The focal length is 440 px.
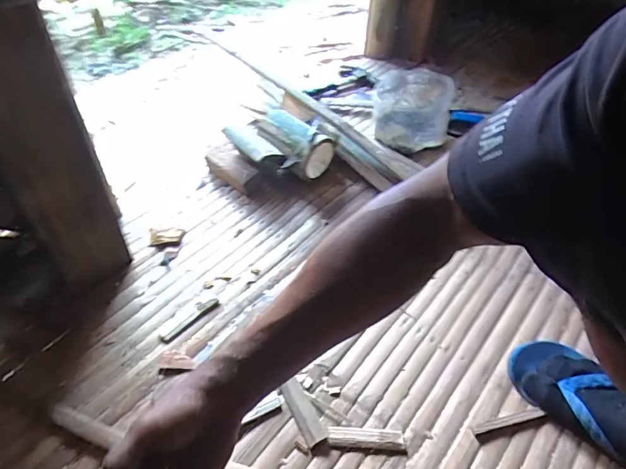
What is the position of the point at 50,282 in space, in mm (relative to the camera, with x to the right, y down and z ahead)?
(-384, 71, 650)

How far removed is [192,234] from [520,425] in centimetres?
55.5

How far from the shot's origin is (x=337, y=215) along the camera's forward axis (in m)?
0.812

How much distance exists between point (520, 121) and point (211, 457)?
34.8cm

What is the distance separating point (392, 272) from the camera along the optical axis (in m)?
0.356

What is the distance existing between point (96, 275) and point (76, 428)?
8.54 inches

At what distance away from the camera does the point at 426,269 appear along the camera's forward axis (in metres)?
0.360

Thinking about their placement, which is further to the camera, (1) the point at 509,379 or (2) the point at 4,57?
(1) the point at 509,379

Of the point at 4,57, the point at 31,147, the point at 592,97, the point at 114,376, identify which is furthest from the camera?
the point at 114,376

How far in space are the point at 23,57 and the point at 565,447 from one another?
74.1 centimetres

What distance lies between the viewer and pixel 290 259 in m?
0.720

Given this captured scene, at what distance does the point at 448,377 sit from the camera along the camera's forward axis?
59.2 centimetres

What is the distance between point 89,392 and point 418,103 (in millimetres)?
877

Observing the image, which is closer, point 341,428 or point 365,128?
point 341,428

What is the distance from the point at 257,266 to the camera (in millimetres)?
709

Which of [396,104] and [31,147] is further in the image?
[396,104]

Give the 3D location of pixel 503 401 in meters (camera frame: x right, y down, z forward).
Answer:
(0.246, 0.215, 0.572)

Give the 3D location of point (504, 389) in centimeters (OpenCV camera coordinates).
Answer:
(25.1, 20.4, 58.2)

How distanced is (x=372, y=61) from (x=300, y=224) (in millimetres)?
673

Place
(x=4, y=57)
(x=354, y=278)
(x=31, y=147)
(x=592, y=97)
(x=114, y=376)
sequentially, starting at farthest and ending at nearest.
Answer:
(x=114, y=376) → (x=31, y=147) → (x=4, y=57) → (x=354, y=278) → (x=592, y=97)

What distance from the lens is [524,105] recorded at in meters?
0.270

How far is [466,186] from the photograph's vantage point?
293 mm

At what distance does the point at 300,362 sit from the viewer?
0.384 metres
